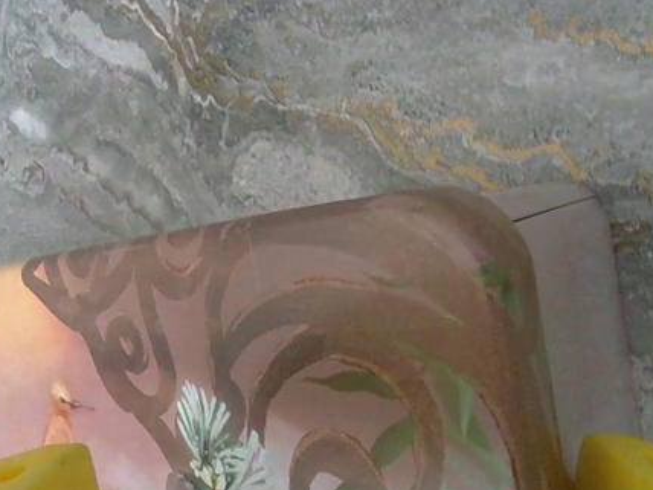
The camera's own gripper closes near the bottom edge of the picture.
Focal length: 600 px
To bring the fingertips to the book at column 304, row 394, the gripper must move 0.5 cm left, 1.1 cm up and 0.5 cm forward.
